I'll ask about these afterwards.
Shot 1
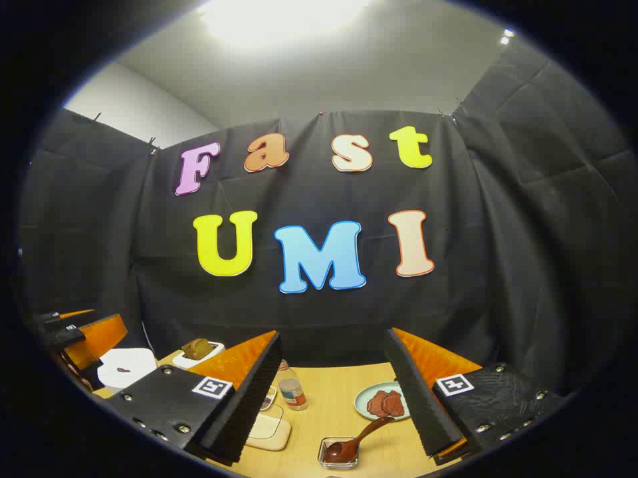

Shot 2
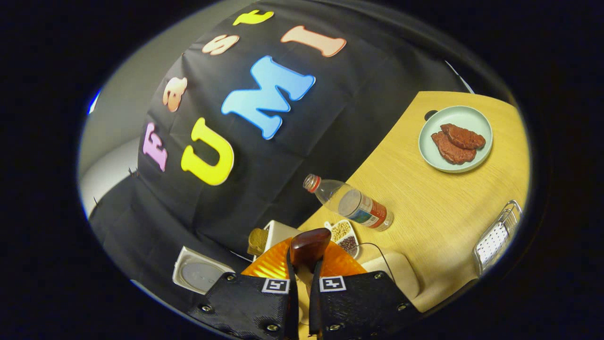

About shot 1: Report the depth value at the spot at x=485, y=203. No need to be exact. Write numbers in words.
Seven hundred sixty millimetres.

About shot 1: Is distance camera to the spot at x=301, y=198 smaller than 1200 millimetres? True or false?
True.

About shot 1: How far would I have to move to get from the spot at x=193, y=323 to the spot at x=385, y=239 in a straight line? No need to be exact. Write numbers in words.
Nine hundred eighty-nine millimetres.

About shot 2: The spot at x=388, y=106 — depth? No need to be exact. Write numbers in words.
Four hundred eighty-five millimetres.

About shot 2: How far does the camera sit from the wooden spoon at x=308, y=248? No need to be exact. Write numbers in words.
Eighty-seven millimetres.

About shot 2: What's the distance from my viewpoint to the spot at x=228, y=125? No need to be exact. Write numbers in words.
Five hundred ninety-six millimetres.

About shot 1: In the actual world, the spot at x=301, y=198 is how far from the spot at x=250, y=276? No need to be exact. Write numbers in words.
Four hundred thirty millimetres.

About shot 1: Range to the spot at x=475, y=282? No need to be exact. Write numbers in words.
Seven hundred twelve millimetres.

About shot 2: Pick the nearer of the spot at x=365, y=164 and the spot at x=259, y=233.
The spot at x=259, y=233.

